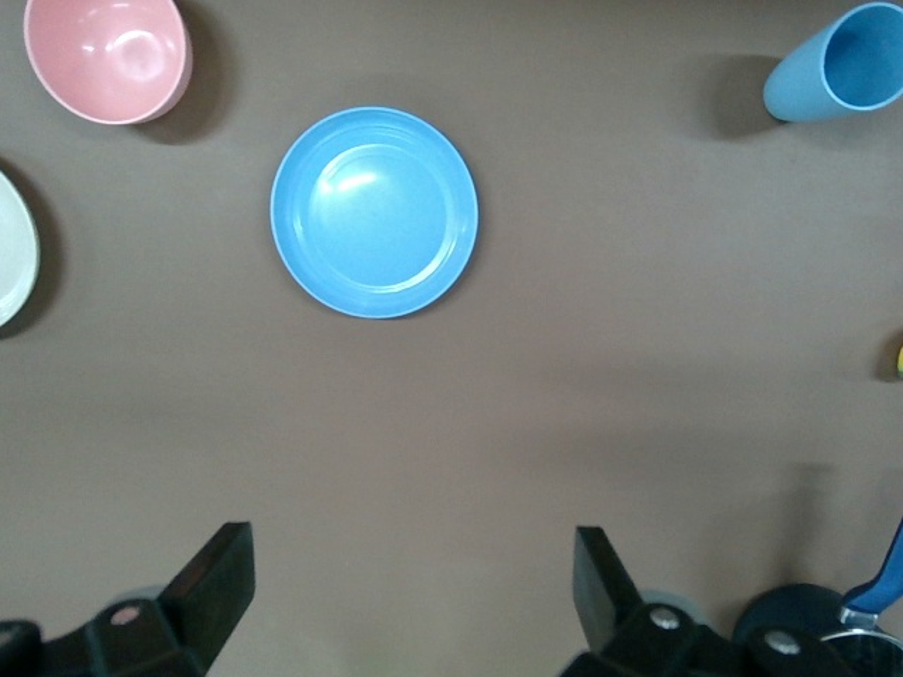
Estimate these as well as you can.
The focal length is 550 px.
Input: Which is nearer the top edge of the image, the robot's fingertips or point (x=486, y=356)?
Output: point (x=486, y=356)
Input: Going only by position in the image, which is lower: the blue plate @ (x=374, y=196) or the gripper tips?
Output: the gripper tips
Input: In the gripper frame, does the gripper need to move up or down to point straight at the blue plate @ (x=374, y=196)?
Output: up
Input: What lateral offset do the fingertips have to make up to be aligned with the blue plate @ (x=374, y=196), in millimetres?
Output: 64 millimetres to the left
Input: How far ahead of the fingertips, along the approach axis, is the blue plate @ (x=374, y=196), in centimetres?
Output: 39.3 centimetres
